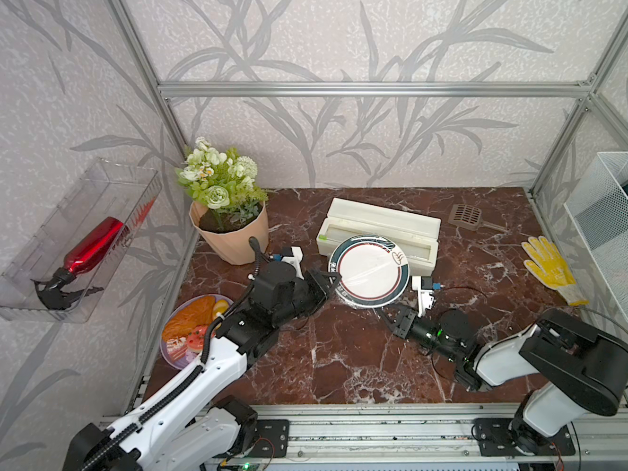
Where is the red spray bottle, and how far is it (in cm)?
(56, 292), 59.8 cm
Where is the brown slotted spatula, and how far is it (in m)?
(467, 216), 1.127 m
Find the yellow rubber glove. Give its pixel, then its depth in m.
(545, 270), 1.016 m
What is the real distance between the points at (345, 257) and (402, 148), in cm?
50.3
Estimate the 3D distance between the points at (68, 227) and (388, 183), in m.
0.90
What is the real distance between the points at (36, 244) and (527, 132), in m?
1.25
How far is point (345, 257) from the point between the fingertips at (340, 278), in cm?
5.6
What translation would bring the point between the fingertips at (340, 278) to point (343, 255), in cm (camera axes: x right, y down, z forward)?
0.5, -4.8, 3.3
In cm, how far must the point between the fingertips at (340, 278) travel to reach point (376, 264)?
8.8
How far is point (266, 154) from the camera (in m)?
1.16
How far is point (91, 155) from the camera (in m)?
0.75
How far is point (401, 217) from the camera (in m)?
1.03
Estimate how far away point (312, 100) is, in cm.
101.4
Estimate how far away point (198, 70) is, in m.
0.94
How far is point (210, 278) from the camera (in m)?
1.01
